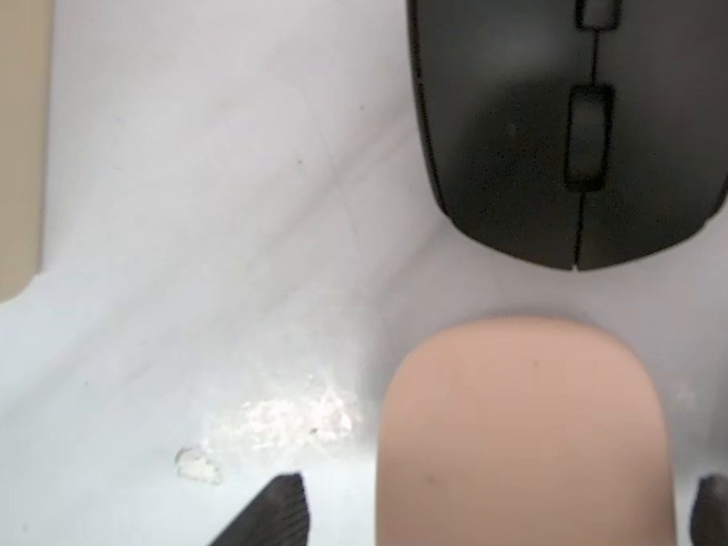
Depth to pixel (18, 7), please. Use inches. 4.6 in
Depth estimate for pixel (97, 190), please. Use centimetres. 13.1 cm
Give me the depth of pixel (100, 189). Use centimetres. 13.0 cm
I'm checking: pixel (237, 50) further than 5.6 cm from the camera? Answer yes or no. Yes
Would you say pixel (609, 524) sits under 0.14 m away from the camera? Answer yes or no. Yes
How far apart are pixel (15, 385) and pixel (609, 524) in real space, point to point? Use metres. 0.131 m
